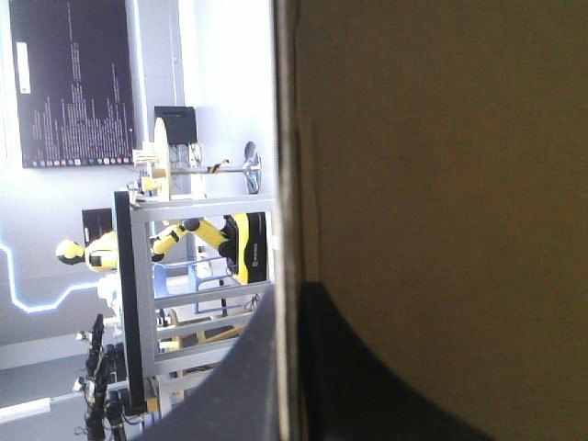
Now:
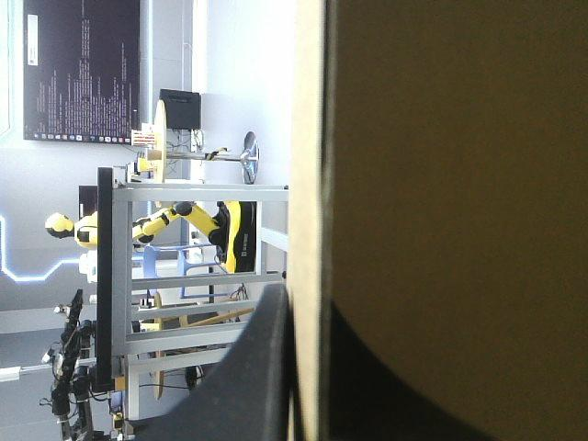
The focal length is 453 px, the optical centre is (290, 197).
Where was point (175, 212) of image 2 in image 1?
[183, 229]
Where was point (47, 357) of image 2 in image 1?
[78, 386]
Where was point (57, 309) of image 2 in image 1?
[79, 336]
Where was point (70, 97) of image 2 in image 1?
[65, 122]
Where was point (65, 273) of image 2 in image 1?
[75, 299]
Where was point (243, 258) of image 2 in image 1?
[255, 268]
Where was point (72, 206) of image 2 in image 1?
[77, 231]
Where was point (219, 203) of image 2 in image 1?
[225, 216]
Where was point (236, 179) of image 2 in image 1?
[239, 190]
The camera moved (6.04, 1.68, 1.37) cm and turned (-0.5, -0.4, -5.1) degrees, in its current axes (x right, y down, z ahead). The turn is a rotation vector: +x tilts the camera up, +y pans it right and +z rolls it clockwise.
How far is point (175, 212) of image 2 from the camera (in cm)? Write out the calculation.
Match in image 1: (183, 229)
Lens distortion: small
Corrected for the turn = (183, 229) rotated by (0.5, 0.4, 5.1) degrees = (184, 216)
Parallax in x = 184 - 175 = 9 px, too small to triangulate
Estimated depth ≈ 298.8 cm
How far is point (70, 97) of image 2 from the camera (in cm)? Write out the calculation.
Match in image 1: (65, 122)
Lens distortion: small
Corrected for the turn = (65, 122) rotated by (0.5, 0.4, 5.1) degrees = (76, 99)
Parallax in x = 76 - 70 = 6 px, too small to triangulate
Estimated depth ≈ 484.6 cm
